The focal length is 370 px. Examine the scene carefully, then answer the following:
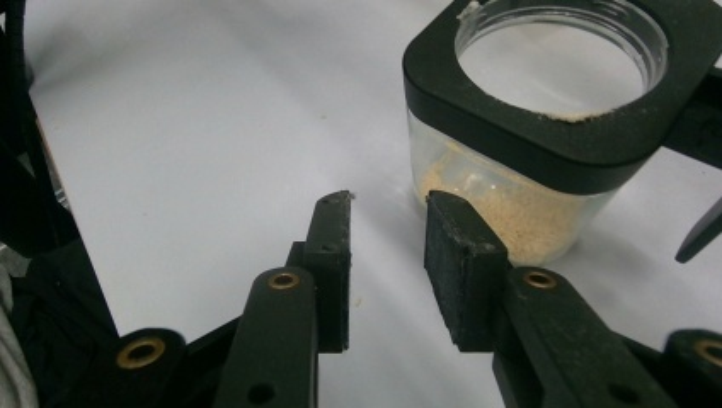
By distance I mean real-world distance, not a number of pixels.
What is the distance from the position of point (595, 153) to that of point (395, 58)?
0.17 metres

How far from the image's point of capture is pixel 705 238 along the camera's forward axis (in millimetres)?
121

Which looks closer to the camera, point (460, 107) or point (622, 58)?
point (460, 107)

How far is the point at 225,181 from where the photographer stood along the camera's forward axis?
21.2 centimetres

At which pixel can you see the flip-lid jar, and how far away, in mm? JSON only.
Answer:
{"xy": [528, 128], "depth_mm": 93}

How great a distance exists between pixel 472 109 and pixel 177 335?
0.09m

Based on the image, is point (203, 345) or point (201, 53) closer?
point (203, 345)

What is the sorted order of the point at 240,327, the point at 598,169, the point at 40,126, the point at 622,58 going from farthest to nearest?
1. the point at 40,126
2. the point at 622,58
3. the point at 598,169
4. the point at 240,327

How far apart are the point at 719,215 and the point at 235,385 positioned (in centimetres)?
14.5

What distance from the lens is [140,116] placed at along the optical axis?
0.825ft

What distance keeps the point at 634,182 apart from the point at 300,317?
17.3cm

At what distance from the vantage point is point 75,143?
0.25 meters

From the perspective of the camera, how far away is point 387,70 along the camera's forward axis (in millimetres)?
230

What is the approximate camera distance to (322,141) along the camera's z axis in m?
0.21

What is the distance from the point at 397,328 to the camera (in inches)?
6.15

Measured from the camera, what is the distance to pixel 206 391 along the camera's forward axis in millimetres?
62

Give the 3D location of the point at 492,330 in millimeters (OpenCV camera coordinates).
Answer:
(28, 27, 77)

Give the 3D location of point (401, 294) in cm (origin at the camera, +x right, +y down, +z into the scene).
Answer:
(1.8, 4.0, 16.3)
